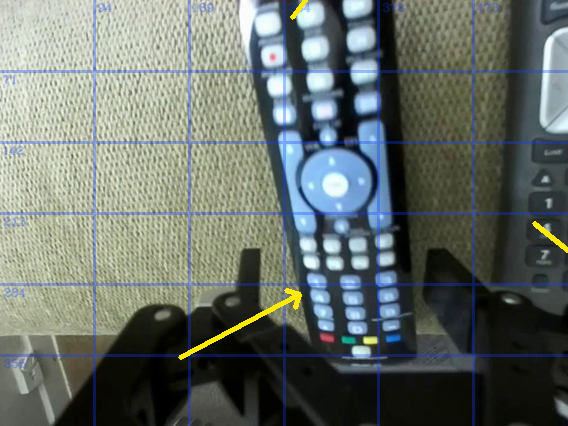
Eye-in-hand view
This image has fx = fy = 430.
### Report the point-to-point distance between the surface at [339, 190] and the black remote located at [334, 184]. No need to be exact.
3mm

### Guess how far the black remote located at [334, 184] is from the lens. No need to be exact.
152mm

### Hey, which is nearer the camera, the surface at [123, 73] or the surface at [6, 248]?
the surface at [123, 73]

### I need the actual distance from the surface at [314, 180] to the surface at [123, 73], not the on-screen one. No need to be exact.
116mm

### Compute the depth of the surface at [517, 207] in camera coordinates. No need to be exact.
162mm

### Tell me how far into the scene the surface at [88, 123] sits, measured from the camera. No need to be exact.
212mm

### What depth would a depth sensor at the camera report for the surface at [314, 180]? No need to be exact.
153mm

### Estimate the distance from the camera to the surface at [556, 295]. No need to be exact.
165mm

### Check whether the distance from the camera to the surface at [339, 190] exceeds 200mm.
no

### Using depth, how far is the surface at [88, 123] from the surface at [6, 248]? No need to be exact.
95mm

